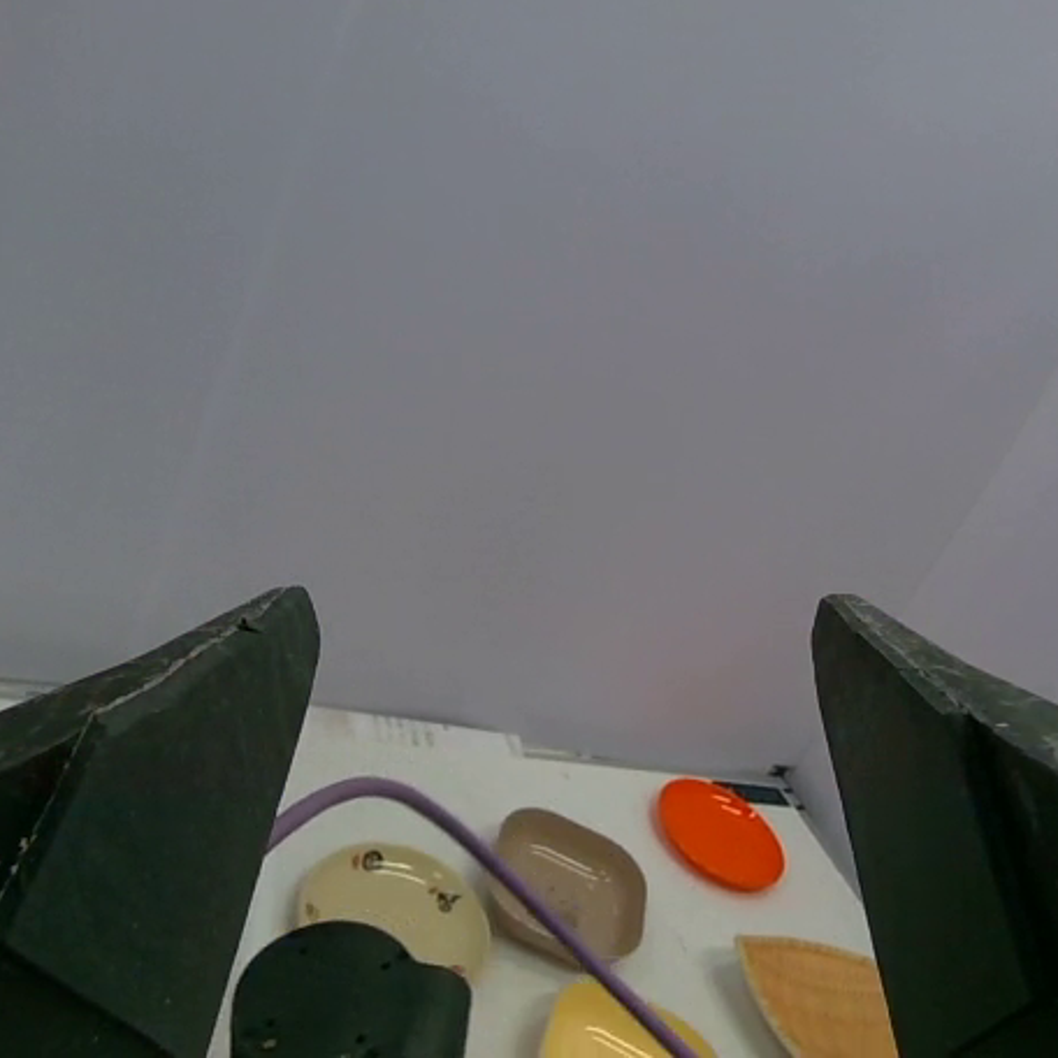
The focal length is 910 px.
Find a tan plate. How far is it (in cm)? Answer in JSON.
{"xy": [395, 889], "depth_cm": 72.4}
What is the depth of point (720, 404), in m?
0.88
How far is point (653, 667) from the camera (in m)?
1.03
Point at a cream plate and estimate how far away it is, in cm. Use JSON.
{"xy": [592, 1024], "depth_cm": 68.5}
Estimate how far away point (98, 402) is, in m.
0.69
